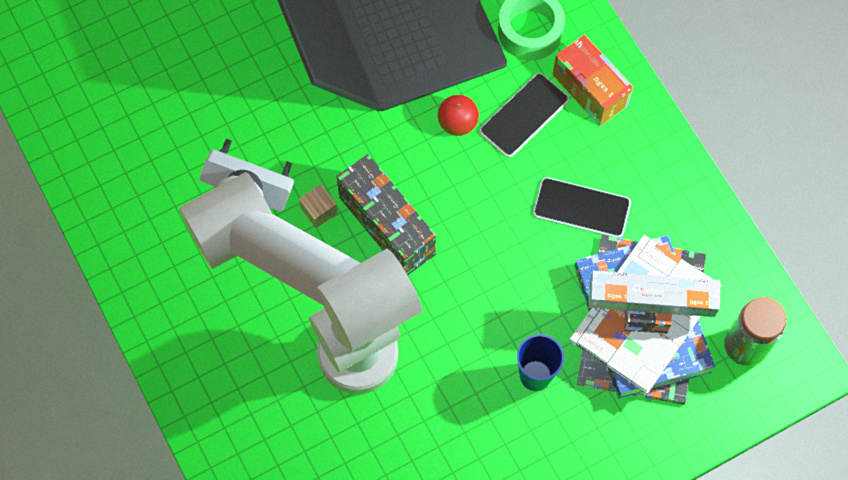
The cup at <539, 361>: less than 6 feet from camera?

no

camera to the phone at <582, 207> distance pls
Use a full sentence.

The depth of the phone at <582, 207> is 8.4 feet.

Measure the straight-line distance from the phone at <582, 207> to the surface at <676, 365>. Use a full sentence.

The 3D distance between the phone at <582, 207> and the surface at <676, 365> comes to 1.0 feet.

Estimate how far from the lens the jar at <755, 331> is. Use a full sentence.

The jar at <755, 331> lies at roughly 7.7 feet from the camera.

